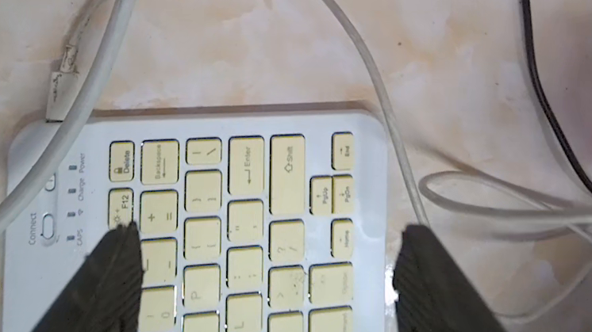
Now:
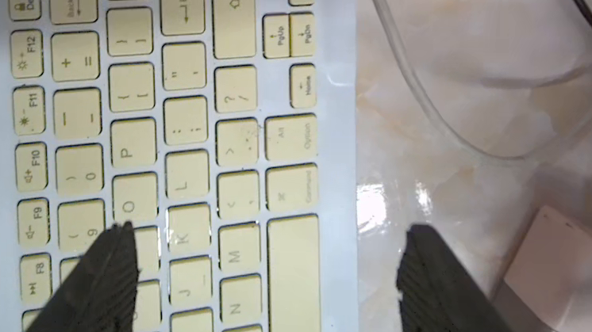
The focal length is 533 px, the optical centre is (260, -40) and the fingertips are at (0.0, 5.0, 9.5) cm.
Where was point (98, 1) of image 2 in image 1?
[179, 166]
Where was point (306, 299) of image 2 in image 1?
out of view
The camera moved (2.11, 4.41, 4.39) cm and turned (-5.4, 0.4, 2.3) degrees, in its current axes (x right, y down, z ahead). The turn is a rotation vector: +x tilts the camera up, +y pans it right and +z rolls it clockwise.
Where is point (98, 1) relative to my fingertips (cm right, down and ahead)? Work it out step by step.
Same point in image 1: (179, 166)
Lens distortion: small, but non-square pixels can throw off triangulation
Estimated depth ≈ 17.1 cm
Right of the camera = (x - centre x) × depth / focal length = (98 - 260) × 17.1 / 533 = -5.2 cm
Down from the camera = (y - centre y) × depth / focal length = (1 - (-40)) × 17.1 / 533 = 1.3 cm
Offset = (right, down, depth) - fingertips = (-5.2, 1.3, 17.1) - (0.0, 5.0, 9.5) = (-5.2, -3.7, 7.6) cm
Would closing now pinch that exact spot? no
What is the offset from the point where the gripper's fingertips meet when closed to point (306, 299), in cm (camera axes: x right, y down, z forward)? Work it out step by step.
Same point in image 1: out of view, so can't triangulate
Estimated depth ≈ 18.9 cm
Right of the camera ≈ 1.6 cm
Down from the camera ≈ 11.3 cm
Offset = (right, down, depth) - fingertips = (1.6, 11.3, 18.9) - (0.0, 5.0, 9.5) = (1.6, 6.3, 9.4) cm
Would closing now pinch that exact spot? no
